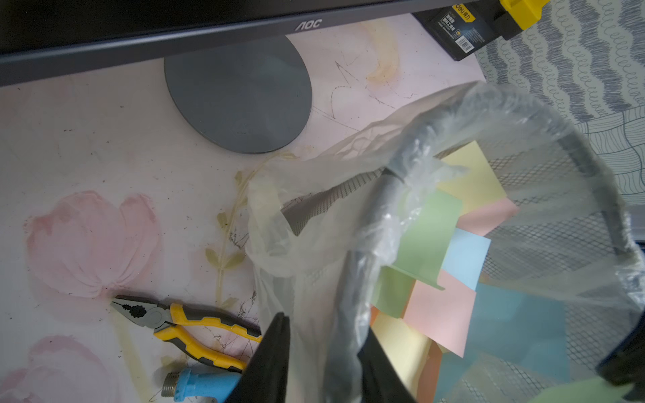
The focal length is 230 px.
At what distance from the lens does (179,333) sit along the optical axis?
0.250m

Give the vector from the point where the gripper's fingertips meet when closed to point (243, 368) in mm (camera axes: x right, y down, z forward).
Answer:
(-89, 143, 176)

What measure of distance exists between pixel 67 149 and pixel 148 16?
0.745 ft

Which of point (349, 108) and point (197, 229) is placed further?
point (349, 108)

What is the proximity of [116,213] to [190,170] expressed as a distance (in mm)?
87

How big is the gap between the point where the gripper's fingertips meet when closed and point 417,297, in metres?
0.106

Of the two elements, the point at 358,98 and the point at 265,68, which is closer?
the point at 265,68

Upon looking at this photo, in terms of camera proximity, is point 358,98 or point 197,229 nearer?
point 197,229

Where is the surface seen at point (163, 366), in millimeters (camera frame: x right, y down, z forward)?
(-172, 177, 252)

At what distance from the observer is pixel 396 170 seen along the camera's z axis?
0.080 meters

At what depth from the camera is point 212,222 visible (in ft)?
0.952

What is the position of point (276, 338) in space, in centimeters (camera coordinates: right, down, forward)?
(-1.4, 4.6, 7.8)

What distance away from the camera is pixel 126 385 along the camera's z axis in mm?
237

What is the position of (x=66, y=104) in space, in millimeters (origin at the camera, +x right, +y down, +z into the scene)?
(-271, -93, 243)

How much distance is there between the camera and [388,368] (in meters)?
0.065

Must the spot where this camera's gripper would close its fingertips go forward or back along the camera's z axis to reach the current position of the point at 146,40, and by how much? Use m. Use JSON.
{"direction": "forward", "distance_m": 0.022}

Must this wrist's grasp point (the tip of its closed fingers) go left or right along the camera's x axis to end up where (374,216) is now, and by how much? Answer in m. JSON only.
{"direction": "right", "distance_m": 0.018}

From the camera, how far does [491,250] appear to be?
209 millimetres

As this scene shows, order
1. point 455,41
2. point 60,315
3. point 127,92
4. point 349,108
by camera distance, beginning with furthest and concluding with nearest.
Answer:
point 455,41 → point 349,108 → point 127,92 → point 60,315

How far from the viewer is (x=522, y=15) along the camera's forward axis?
425 mm

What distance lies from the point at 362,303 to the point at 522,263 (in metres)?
0.211

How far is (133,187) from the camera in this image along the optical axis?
0.260 m

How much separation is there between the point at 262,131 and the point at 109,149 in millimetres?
174

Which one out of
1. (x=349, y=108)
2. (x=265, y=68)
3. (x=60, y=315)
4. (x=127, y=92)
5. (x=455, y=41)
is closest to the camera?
(x=60, y=315)

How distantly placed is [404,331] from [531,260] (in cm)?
12.6

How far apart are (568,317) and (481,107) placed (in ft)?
0.603

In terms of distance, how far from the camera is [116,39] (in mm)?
111
